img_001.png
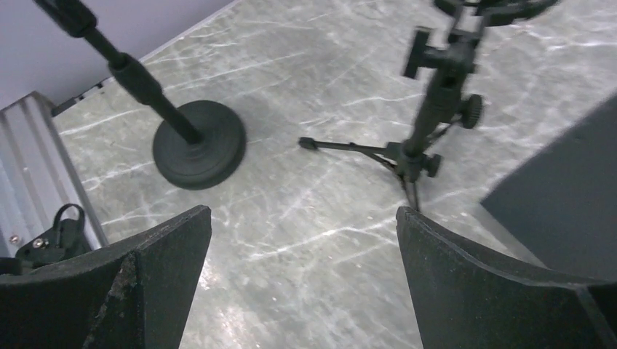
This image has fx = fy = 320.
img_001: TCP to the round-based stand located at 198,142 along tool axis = 173 mm
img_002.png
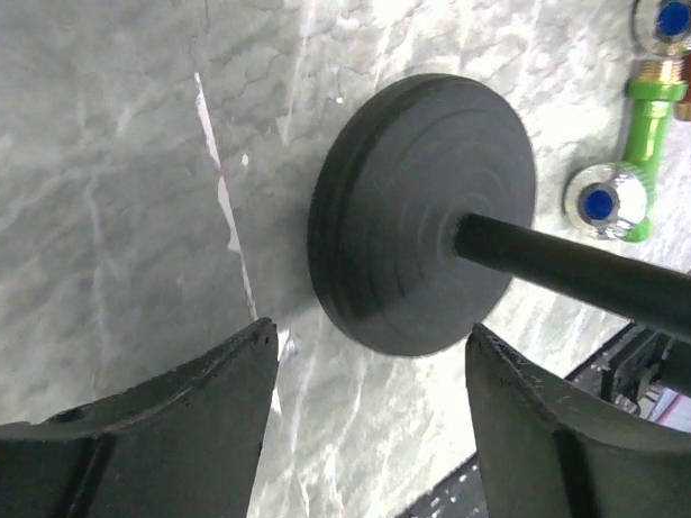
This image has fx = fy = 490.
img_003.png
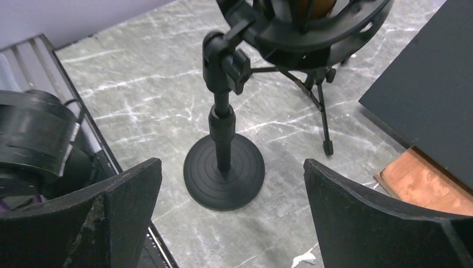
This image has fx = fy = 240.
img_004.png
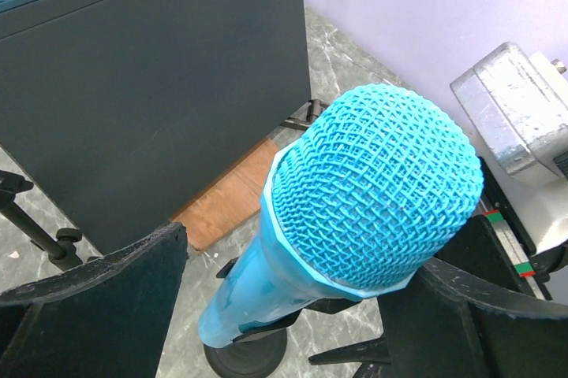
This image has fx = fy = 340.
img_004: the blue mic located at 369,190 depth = 70 mm
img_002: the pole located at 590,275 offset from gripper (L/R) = 64 mm right
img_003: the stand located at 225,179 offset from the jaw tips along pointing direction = 75 mm
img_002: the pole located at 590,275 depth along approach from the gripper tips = 9 mm
